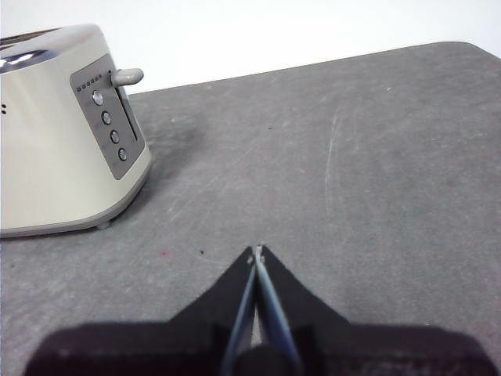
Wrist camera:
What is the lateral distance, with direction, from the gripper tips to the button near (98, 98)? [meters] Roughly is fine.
The sideways correction needed to align the end effector with the button near (98, 98) is 0.15 meters left.
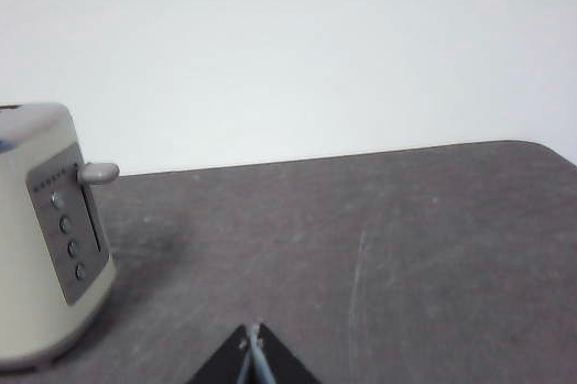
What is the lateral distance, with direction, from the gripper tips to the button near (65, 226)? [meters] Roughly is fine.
The sideways correction needed to align the end effector with the button near (65, 226) is 0.14 meters left.
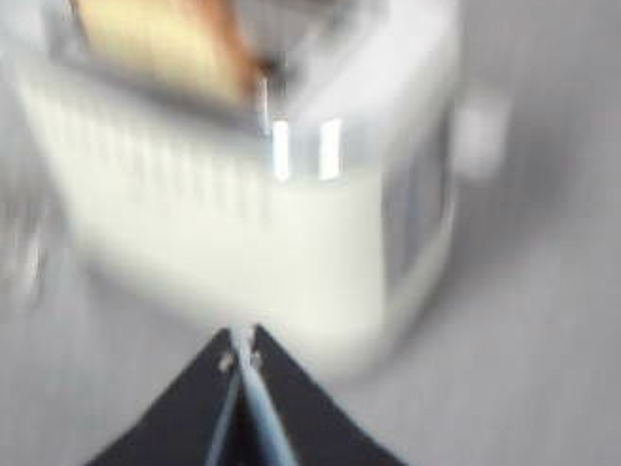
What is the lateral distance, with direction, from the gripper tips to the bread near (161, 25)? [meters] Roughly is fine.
The sideways correction needed to align the end effector with the bread near (161, 25) is 0.04 meters left.
